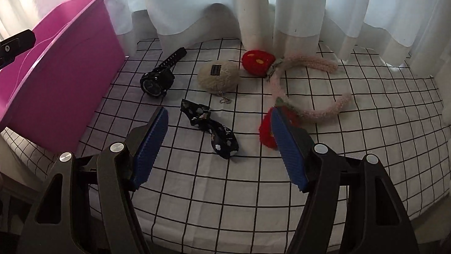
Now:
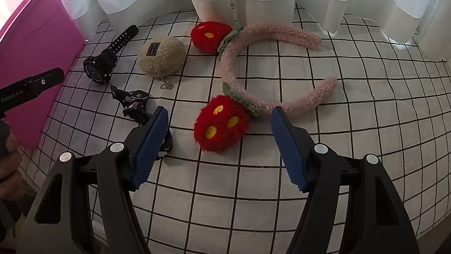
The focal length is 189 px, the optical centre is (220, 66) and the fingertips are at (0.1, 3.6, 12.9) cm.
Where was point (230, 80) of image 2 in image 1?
[282, 95]
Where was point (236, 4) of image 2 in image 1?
[276, 37]
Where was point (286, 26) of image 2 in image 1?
[314, 56]
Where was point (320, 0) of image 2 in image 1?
[337, 36]
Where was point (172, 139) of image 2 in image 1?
[237, 142]
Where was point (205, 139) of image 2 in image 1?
[270, 140]
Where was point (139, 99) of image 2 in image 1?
[206, 111]
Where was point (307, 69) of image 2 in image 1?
[329, 88]
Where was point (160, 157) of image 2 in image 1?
[228, 157]
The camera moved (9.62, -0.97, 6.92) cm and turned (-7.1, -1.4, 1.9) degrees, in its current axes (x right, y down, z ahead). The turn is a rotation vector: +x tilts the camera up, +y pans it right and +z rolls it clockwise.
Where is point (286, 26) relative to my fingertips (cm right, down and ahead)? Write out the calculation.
In image 1: (314, 56)
Lens distortion: too large to triangulate
Depth by eye ≈ 26.8 cm
Right of the camera ≈ 10.0 cm
Down from the camera ≈ -6.0 cm
Offset = (right, down, depth) - fingertips = (10.0, -6.0, 26.8) - (0.1, 3.6, 12.9) = (9.9, -9.6, 13.9) cm
Between the fingers? no
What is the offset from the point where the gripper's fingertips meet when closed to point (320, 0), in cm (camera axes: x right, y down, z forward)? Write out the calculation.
In image 1: (337, 36)
Lens distortion: too large to triangulate
Depth by eye ≈ 26.2 cm
Right of the camera ≈ 16.2 cm
Down from the camera ≈ -10.7 cm
Offset = (right, down, depth) - fingertips = (16.2, -10.7, 26.2) - (0.1, 3.6, 12.9) = (16.1, -14.3, 13.3) cm
Between the fingers? no
